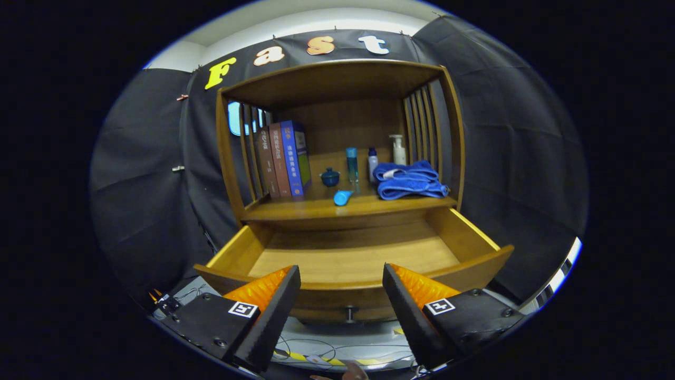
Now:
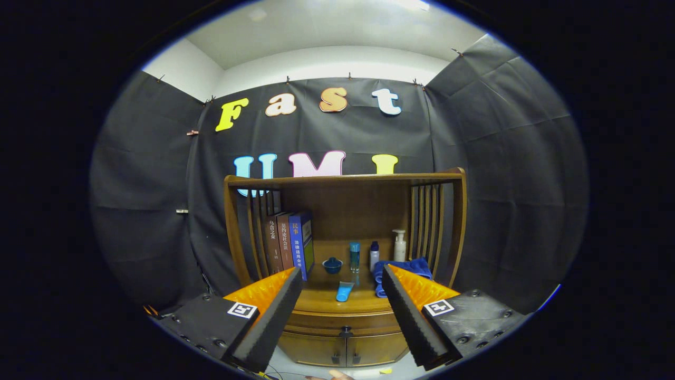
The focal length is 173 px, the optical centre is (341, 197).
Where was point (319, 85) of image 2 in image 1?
[305, 37]
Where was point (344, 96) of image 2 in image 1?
[331, 42]
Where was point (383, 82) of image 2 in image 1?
[369, 31]
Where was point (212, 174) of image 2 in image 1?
[205, 127]
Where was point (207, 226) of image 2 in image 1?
[204, 177]
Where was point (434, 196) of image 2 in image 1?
[425, 101]
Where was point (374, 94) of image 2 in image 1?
[361, 39]
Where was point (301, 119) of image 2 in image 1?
[290, 63]
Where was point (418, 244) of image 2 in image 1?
[418, 151]
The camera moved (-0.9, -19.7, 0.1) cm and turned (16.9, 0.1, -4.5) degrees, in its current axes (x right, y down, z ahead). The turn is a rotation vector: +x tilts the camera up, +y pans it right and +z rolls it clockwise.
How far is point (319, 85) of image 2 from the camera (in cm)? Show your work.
In image 1: (305, 37)
Lens distortion: too large to triangulate
Estimated depth ≈ 111.7 cm
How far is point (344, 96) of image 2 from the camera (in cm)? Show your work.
In image 1: (331, 42)
Lens distortion: too large to triangulate
Estimated depth ≈ 111.4 cm
